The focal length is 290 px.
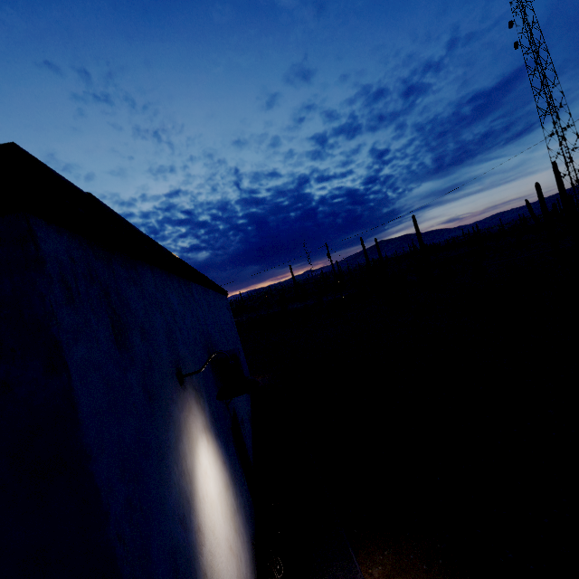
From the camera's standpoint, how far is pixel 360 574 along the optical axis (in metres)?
4.10

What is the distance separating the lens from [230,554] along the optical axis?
2840mm

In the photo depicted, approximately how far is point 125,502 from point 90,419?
18.2 inches

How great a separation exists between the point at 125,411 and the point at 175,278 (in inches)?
102

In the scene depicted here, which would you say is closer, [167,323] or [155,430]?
[155,430]

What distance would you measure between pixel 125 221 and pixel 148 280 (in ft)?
2.14

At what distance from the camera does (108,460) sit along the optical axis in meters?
1.38

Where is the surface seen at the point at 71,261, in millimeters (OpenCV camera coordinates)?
(-1181, -149, 1564)

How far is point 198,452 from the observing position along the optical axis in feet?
9.12

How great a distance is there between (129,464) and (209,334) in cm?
402

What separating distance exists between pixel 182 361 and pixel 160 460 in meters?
1.30

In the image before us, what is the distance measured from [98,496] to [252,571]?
3.39 meters

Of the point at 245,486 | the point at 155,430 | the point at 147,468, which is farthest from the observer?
the point at 245,486

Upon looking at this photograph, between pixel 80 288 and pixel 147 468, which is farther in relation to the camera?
pixel 147 468

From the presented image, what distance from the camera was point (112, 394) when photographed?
1.59 m

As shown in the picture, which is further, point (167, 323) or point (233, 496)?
point (233, 496)

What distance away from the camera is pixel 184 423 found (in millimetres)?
2611

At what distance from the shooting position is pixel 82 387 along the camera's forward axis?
1355 mm

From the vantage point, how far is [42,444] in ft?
4.16

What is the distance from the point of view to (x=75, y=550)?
1.26m

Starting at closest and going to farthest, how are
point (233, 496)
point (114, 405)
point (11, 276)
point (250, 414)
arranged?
point (11, 276)
point (114, 405)
point (233, 496)
point (250, 414)

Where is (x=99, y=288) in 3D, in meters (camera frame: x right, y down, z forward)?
(-1.18, -0.01, 1.79)

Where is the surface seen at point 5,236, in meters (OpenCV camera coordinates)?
(-1.26, -0.24, 1.29)
